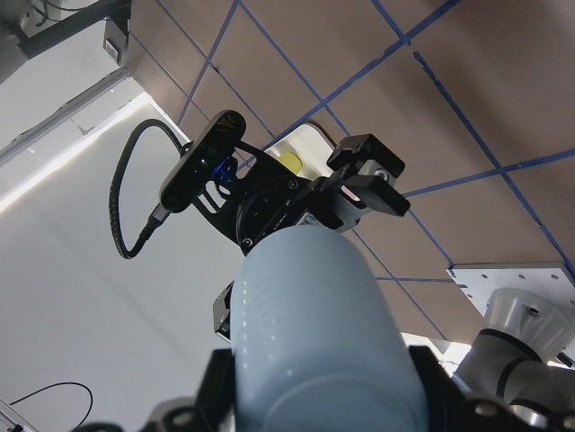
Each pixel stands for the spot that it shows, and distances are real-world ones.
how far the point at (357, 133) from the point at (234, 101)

370 millimetres

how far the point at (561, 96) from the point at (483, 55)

101 millimetres

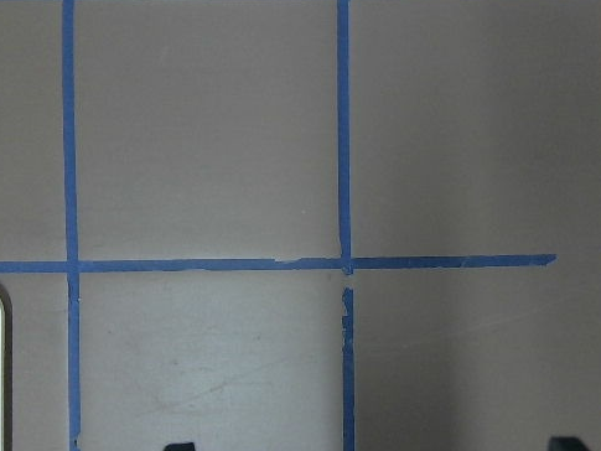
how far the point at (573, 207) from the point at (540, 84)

112 millimetres

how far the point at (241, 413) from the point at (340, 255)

164 millimetres

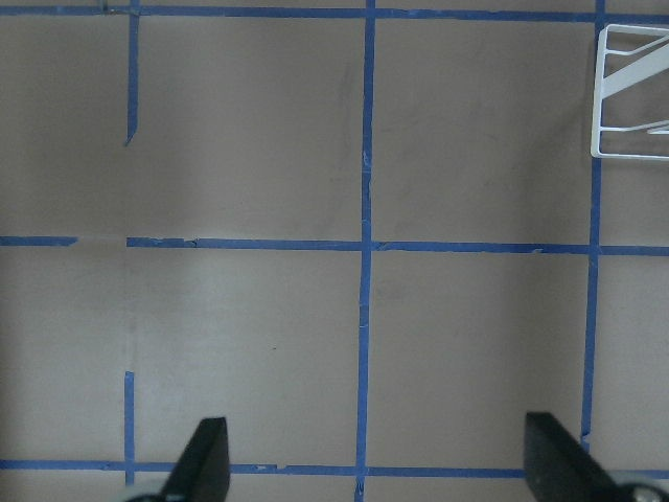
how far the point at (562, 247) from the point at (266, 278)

311 millimetres

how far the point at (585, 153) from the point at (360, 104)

239 millimetres

